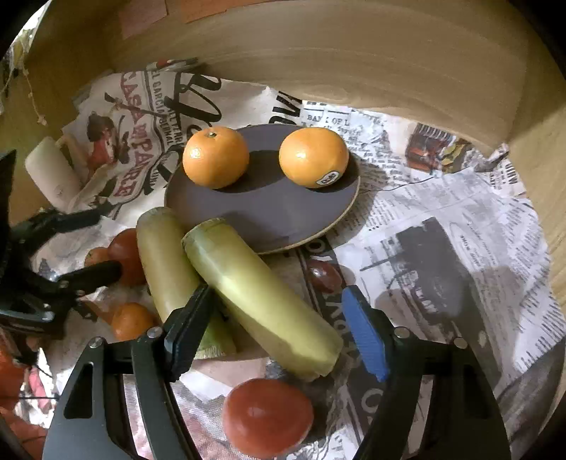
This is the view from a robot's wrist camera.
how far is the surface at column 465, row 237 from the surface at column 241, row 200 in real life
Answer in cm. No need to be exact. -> 22 centimetres
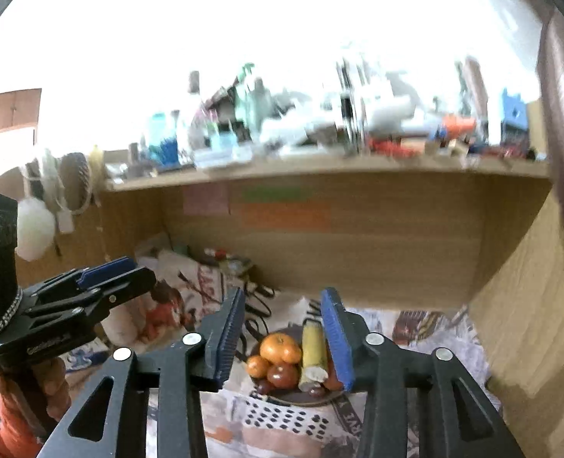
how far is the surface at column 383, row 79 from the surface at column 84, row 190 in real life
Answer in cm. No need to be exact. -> 59 centimetres
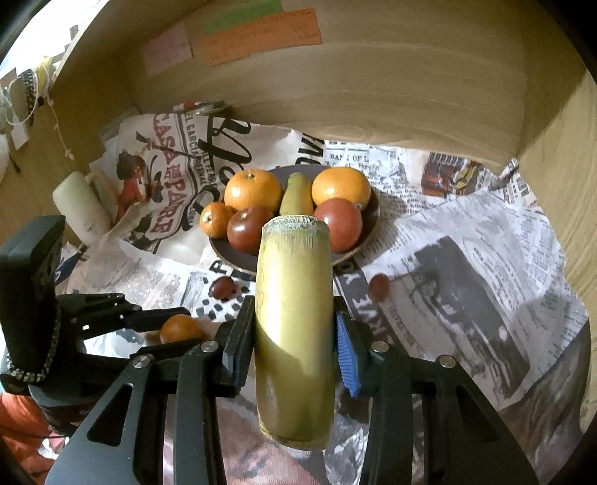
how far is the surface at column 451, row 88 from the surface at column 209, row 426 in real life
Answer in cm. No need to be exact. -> 39 centimetres
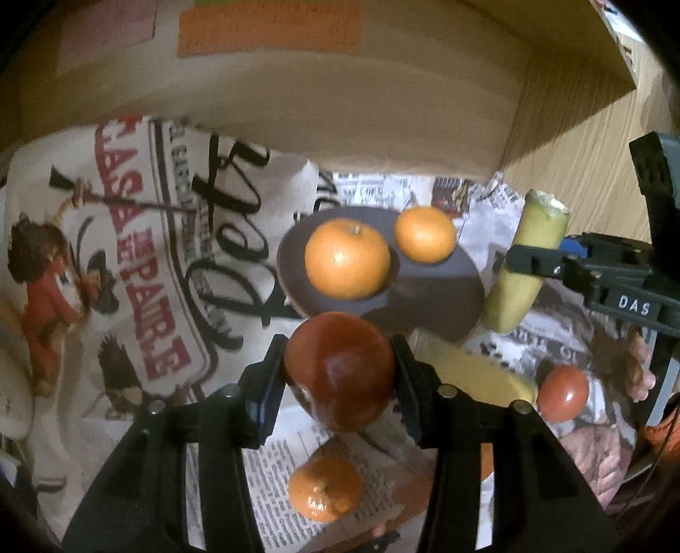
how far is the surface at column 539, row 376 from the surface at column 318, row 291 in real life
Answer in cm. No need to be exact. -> 21 centimetres
